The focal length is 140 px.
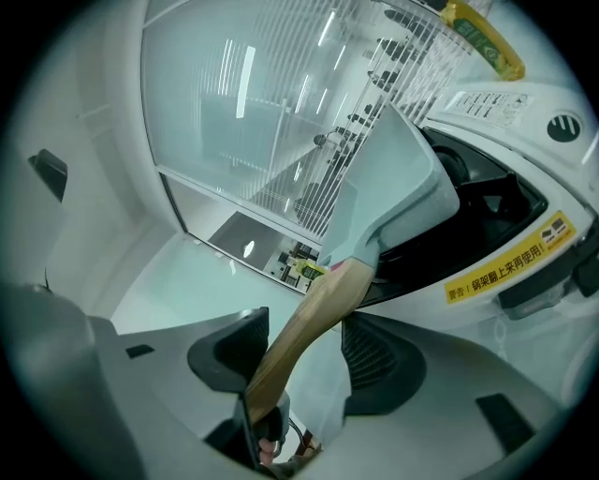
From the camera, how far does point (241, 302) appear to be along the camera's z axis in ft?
4.34

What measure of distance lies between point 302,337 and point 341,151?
1.877ft

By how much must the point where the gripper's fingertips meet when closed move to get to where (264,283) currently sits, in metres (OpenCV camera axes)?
(-0.400, 0.423, 1.394)

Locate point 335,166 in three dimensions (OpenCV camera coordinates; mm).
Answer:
(136, -294, 516)

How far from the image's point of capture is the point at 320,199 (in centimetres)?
64.8

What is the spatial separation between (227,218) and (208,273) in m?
0.97

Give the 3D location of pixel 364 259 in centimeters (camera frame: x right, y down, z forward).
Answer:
(3.8, 1.1, 8.0)

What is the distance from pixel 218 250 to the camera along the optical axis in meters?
1.53

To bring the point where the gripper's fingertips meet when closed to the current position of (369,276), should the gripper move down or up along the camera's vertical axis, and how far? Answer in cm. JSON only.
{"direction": "up", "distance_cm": 3.1}

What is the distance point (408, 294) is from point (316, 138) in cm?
56.7

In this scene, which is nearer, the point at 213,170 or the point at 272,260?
the point at 213,170

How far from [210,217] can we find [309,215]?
1.69m

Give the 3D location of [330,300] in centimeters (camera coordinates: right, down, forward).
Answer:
(1.7, 3.5, 7.8)

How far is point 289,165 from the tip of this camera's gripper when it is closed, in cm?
60.9

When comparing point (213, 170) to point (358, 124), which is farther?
point (213, 170)

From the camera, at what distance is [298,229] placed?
80.8 cm

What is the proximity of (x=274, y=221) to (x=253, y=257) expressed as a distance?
1.59 metres

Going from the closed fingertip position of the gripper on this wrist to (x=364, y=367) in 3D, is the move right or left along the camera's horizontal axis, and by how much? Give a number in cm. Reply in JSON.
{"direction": "right", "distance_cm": 4.1}

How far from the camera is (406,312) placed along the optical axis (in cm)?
8.2

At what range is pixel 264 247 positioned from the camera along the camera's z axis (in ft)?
7.93

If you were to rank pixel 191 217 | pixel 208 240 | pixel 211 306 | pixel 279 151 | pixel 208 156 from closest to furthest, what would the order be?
1. pixel 279 151
2. pixel 208 156
3. pixel 211 306
4. pixel 191 217
5. pixel 208 240

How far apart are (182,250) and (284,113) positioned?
1753mm

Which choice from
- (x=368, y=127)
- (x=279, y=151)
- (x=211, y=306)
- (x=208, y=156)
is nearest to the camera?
(x=368, y=127)

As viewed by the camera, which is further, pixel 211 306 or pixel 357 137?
pixel 211 306

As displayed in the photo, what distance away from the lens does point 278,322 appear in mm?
1310

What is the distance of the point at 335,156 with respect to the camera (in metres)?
0.49

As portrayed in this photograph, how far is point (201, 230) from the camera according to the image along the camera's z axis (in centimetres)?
162.7
